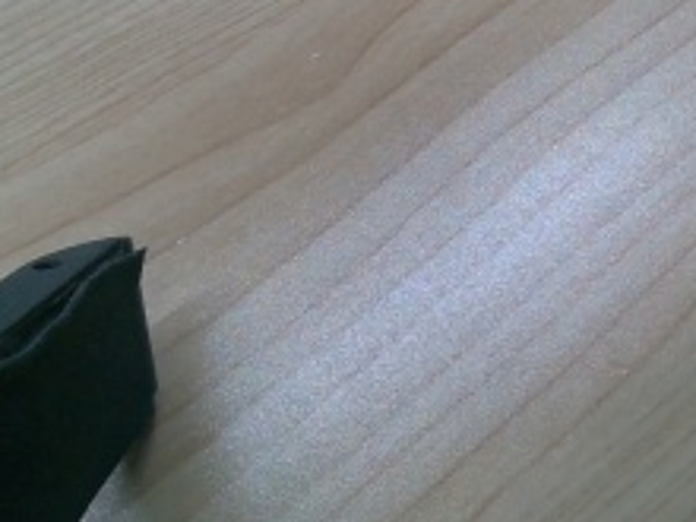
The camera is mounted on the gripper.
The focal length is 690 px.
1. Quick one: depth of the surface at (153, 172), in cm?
The surface at (153, 172) sits about 11.6cm away.
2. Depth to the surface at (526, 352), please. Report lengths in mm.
I'd say 97mm.
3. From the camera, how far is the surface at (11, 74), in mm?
Around 127mm.
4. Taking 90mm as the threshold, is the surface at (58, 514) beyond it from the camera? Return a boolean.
False
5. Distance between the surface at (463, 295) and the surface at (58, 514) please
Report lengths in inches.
roughly 2.3in
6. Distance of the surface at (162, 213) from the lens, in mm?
Its depth is about 113mm.
